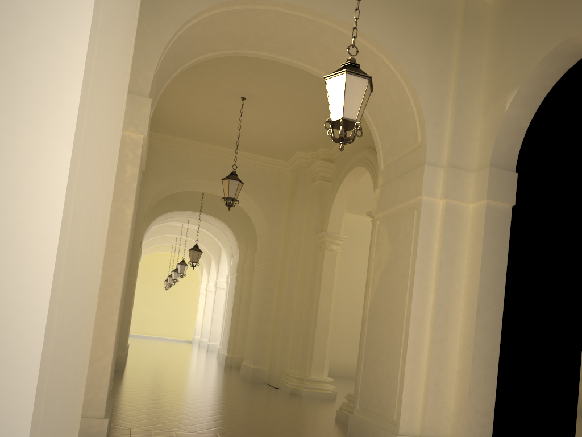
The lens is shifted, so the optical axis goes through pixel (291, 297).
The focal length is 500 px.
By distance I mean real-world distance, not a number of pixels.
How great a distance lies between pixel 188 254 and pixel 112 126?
1328 inches

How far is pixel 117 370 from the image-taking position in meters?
13.4

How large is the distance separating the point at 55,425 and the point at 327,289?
38.0 ft

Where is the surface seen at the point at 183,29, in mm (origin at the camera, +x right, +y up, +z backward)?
(-1290, 3208, -5961)

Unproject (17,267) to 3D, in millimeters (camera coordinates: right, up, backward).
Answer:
(-633, 71, -1151)

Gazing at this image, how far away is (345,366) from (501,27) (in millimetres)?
15057

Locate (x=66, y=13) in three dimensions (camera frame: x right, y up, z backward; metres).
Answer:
(-0.54, 0.68, -1.20)

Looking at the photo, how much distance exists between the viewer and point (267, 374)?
14.6m

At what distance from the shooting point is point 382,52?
6628 millimetres

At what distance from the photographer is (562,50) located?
5.69 m

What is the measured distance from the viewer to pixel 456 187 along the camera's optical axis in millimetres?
6636

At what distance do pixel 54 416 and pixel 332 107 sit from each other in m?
3.88

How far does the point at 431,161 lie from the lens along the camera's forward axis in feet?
22.0

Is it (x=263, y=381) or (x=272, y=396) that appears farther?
(x=263, y=381)

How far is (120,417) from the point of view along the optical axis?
7489mm

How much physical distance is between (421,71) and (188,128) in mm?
7982

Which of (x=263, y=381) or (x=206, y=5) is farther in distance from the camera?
(x=263, y=381)

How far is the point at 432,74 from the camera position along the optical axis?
22.1 ft

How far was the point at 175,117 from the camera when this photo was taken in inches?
494

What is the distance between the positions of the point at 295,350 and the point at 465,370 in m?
7.43

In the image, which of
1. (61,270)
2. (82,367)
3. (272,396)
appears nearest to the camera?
(61,270)

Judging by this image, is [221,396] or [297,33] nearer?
[297,33]

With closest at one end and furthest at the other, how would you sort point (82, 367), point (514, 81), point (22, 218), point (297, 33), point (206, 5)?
point (22, 218), point (82, 367), point (206, 5), point (514, 81), point (297, 33)
